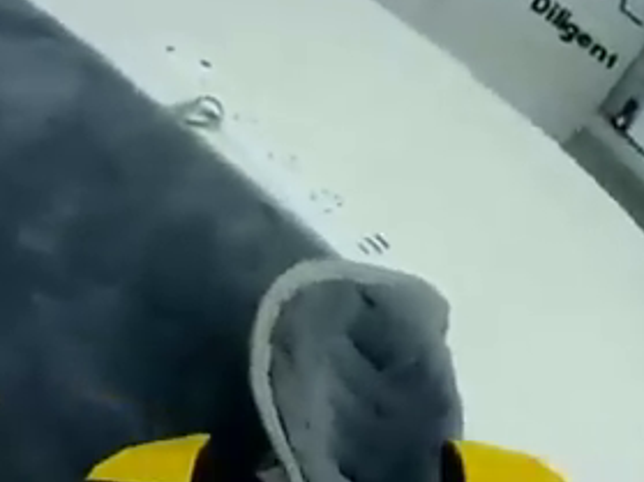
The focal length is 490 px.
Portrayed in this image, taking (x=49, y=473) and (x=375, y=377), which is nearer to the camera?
(x=49, y=473)

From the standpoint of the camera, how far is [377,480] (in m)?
0.173

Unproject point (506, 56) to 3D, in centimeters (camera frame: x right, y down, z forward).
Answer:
(95.1, -93.8, 225.3)

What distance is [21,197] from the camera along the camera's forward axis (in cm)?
19.9

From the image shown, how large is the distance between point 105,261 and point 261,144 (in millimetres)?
158

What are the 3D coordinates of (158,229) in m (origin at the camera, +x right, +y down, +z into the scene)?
(-0.080, -0.005, 0.229)

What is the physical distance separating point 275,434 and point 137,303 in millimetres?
94

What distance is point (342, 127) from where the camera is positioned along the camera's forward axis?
0.403 m

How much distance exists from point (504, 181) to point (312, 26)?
29.8cm

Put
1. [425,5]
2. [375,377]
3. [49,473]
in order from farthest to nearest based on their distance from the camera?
[425,5] → [375,377] → [49,473]

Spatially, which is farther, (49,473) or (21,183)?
(21,183)

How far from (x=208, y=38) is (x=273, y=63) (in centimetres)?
6.6

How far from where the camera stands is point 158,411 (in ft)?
0.551

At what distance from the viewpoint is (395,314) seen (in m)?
0.196

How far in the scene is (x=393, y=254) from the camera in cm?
31.1

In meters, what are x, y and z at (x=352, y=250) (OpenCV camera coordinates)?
(0.018, 0.006, 0.295)

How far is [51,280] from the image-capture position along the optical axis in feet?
0.595

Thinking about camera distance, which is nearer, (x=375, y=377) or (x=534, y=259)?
(x=375, y=377)

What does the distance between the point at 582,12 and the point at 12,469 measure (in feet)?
8.483

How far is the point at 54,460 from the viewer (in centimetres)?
13.6

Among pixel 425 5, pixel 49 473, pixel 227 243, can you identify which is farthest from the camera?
pixel 425 5

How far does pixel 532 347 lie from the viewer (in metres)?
0.315

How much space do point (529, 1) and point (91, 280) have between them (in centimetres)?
252.5
